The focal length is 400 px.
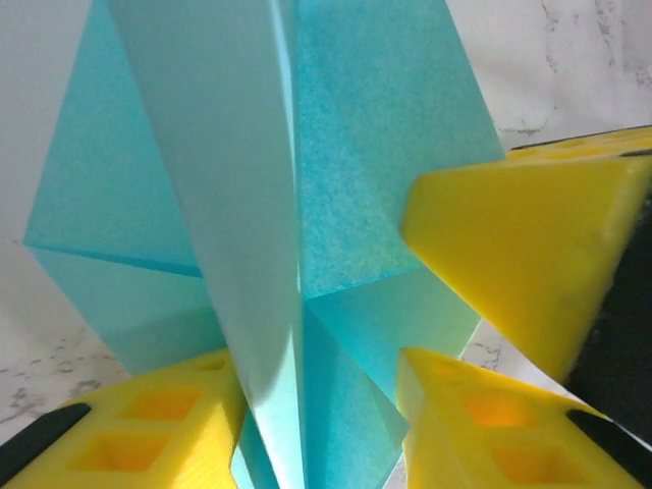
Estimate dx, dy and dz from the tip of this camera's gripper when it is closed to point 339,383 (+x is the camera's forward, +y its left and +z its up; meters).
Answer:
(0.001, -0.003, -0.004)

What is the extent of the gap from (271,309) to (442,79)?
0.229 feet

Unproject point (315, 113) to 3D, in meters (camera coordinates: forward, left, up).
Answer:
(0.089, 0.002, 0.029)

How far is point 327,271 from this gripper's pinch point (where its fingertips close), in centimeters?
2.3

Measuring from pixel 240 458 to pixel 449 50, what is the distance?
104 mm

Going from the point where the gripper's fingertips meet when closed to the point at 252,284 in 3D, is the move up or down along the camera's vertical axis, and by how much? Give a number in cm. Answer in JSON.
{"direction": "up", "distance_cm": 2.2}

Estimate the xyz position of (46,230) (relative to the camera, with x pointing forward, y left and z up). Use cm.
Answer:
(7.5, 5.3, 0.2)

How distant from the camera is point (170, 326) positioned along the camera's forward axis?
86mm

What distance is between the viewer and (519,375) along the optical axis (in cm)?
15.2

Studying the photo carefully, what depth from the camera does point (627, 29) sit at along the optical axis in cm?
13.8

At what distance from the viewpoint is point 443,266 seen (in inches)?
3.15

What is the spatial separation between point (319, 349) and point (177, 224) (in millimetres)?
43

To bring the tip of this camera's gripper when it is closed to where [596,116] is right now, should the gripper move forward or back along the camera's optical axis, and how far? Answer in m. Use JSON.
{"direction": "forward", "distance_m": 0.046}

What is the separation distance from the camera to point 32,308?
0.255 ft

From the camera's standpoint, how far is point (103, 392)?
0.222 ft

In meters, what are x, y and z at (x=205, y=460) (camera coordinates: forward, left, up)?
(0.058, 0.018, -0.032)

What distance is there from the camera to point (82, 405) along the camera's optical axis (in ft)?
0.208

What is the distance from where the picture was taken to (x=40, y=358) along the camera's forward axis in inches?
3.15

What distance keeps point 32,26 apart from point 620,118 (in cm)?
18.0

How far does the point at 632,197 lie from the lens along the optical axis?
5.1 cm

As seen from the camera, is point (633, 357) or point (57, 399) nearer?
point (633, 357)

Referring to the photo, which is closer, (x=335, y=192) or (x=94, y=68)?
(x=94, y=68)

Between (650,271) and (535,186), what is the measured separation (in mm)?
19

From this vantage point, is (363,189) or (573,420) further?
(363,189)
